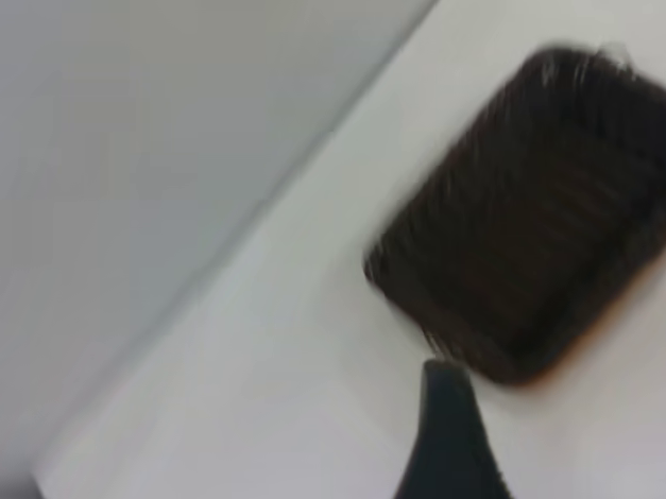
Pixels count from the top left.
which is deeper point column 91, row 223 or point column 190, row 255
Point column 190, row 255.
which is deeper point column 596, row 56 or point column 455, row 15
Point column 455, row 15.
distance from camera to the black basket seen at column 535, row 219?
67.9 cm.
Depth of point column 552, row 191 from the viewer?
68.4 cm.
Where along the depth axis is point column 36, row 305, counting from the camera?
69.8 cm.
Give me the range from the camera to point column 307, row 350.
75.0 cm.
